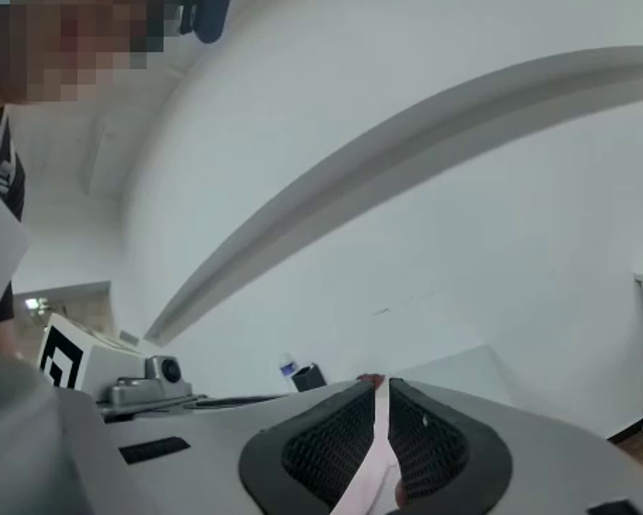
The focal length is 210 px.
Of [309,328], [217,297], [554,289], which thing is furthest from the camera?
[217,297]

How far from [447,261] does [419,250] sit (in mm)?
95

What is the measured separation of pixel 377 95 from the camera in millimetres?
528

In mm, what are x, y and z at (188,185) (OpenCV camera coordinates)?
(-710, -379, 1079)

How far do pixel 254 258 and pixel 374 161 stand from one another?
666 mm

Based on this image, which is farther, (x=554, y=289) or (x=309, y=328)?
(x=309, y=328)

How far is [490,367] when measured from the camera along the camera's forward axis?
14.97 inches

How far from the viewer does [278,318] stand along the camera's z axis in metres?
0.935

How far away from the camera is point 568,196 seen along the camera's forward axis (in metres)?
0.353

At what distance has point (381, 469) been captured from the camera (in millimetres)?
272

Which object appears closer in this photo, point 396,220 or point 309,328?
point 396,220

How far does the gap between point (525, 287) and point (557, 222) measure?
0.744 ft

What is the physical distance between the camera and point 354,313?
0.738 metres

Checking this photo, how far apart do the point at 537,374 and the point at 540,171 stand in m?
0.659

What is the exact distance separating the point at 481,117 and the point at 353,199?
1.676 feet

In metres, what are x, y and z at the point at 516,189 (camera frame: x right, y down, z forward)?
(0.555, -0.221, 0.448)

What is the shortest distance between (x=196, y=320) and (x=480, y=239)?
161.5 cm

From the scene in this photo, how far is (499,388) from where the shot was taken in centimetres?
29.7

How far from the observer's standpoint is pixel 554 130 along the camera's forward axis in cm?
36.1

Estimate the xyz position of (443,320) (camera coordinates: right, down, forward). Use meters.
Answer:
(0.377, 0.199, 0.571)

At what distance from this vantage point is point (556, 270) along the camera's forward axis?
1.247 ft

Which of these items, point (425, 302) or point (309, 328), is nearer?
point (425, 302)

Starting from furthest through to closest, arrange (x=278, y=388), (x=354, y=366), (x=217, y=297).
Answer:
(x=217, y=297)
(x=278, y=388)
(x=354, y=366)
